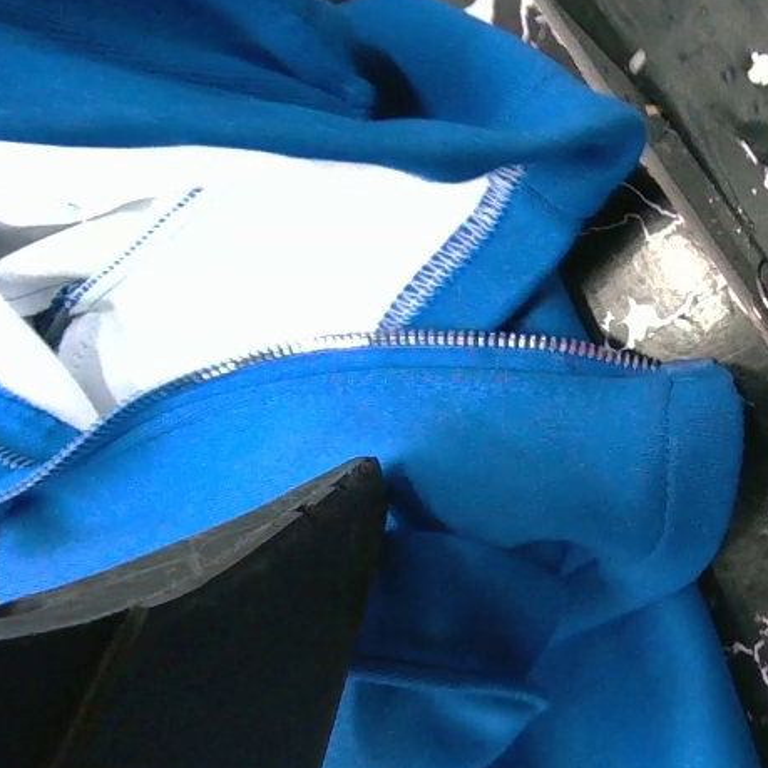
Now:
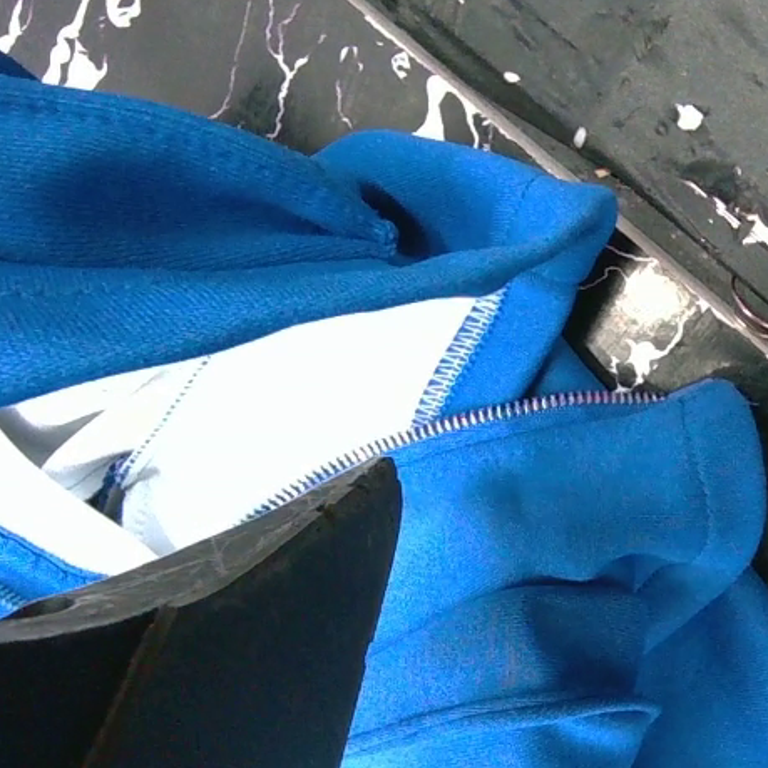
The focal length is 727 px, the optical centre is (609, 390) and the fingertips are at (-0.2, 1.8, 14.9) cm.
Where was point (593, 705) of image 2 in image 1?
[478, 683]
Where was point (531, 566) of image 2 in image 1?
[455, 515]
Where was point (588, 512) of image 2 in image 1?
[536, 480]
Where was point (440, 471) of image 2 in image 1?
[394, 386]
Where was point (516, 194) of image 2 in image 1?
[528, 85]
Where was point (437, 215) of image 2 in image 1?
[437, 94]
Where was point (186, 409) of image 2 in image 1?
[154, 249]
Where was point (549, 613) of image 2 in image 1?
[459, 570]
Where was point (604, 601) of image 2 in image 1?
[523, 577]
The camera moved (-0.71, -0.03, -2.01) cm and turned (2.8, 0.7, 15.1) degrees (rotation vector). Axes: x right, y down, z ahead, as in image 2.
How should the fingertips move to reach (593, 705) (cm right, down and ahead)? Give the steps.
Same point in image 1: (478, 683)
Lens distortion: small
Corrected for the turn = (478, 683) rotated by (-2.8, -0.7, -15.1) degrees = (553, 751)
Shift in y = 751 - 705 = 46 px
Pixels from centre = 751 - 390 = 361 px
Depth = (focal length * move down - pixels from centre * move ahead) / shift = (727 * (-0.03) - 361 * (-2.01)) / 46 = (-21.81 - (-725.61)) / 46 = 703.8 / 46 = 15.3 cm
Right of the camera = (x - centre x) * depth / focal length = (593 - 609) * 15.3 / 727 = -0.3 cm
Down from the camera = (y - centre y) * depth / focal length = (705 - 390) * 15.3 / 727 = 6.6 cm
From the fingertips = (right, down, depth) - fingertips = (-0.3, 6.6, 15.3) - (-0.2, 1.8, 14.9) = (-0.1, 4.8, 0.4) cm
Between the fingers? no
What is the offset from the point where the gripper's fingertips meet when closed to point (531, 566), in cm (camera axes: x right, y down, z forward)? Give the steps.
Same point in image 1: (455, 515)
Lens distortion: small
Corrected for the turn = (455, 515) rotated by (-2.8, -0.7, -15.1) degrees = (487, 589)
Shift in x = 487 - 531 = -44 px
Pixels from centre = 487 - 609 = -122 px
Depth = (focal length * move right - pixels from centre * move ahead) / shift = (727 * (-0.71) - (-122) * (-2.01)) / (-44) = (-516.17 - 245.22) / (-44) = -761.39 / (-44) = 17.3 cm
Right of the camera = (x - centre x) * depth / focal length = (531 - 609) * 17.3 / 727 = -1.9 cm
Down from the camera = (y - centre y) * depth / focal length = (566 - 390) * 17.3 / 727 = 4.2 cm
From the fingertips = (right, down, depth) - fingertips = (-1.9, 4.2, 17.3) - (-0.2, 1.8, 14.9) = (-1.7, 2.4, 2.4) cm
Between the fingers? no
